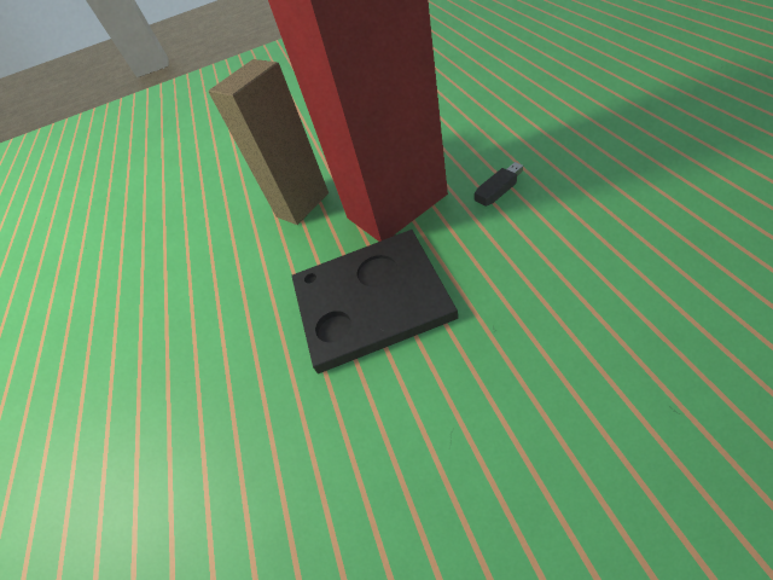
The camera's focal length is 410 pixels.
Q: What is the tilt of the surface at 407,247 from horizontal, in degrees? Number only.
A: 0
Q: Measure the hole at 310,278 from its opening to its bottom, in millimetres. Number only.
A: 4
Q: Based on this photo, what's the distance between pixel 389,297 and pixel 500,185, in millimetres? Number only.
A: 127
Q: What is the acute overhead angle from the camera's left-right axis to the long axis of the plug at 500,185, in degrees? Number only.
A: 42
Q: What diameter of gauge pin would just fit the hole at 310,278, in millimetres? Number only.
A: 9
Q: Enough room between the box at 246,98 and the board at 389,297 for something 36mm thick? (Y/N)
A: Y
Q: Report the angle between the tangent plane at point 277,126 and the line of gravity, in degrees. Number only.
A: 0
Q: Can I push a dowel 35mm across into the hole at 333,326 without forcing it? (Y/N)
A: N
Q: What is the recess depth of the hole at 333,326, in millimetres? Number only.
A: 6
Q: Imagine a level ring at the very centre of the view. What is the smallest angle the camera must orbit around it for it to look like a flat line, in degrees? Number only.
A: 51
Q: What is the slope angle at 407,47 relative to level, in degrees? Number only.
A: 90
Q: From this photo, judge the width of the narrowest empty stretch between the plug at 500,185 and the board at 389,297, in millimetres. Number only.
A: 57
